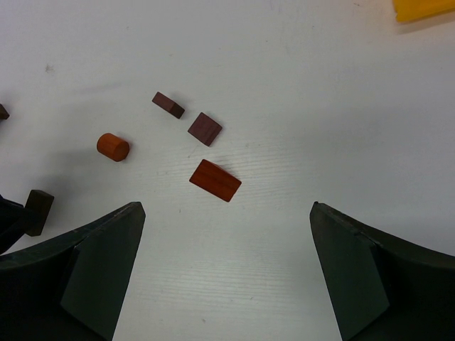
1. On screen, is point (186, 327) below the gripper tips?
yes
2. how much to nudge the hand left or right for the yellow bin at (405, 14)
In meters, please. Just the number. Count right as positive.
+0.182
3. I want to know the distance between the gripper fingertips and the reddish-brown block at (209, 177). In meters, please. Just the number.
0.163
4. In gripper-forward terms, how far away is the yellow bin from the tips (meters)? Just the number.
0.223
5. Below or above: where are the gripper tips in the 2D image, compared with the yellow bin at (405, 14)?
below
